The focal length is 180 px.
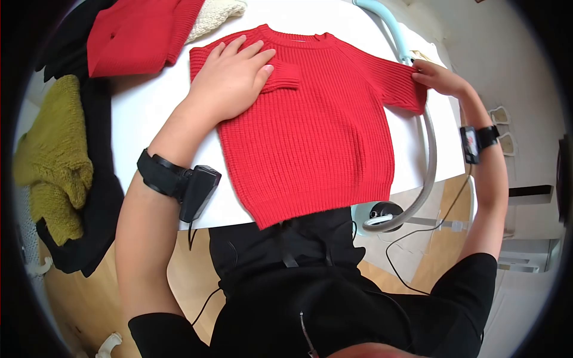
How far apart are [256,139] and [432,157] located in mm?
391

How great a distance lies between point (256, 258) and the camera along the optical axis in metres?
0.386

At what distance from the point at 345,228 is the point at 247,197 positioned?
0.350 m

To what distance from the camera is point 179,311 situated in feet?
0.533

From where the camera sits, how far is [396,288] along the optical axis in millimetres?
1181

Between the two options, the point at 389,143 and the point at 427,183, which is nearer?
the point at 389,143

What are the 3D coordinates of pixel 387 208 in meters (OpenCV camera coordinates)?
(0.554, 0.161, 0.951)

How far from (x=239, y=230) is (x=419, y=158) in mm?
472

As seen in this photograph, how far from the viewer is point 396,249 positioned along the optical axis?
44.74 inches

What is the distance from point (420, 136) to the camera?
36.5 cm

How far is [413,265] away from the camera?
124.7 centimetres

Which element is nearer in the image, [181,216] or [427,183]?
[181,216]

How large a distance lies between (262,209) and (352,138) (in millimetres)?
180

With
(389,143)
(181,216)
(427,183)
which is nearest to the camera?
(181,216)

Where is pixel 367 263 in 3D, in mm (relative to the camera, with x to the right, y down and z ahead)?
(535, 587, 1122)

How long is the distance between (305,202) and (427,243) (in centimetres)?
170.9

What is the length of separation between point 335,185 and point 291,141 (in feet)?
0.306

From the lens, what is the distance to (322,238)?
413 mm

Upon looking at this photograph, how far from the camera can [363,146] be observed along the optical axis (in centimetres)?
27.9

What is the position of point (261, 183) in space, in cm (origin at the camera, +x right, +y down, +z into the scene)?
(-4.1, 0.4, 24.1)

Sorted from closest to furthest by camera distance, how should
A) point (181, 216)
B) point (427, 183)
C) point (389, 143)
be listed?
1. point (181, 216)
2. point (389, 143)
3. point (427, 183)

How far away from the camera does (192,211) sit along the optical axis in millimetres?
186
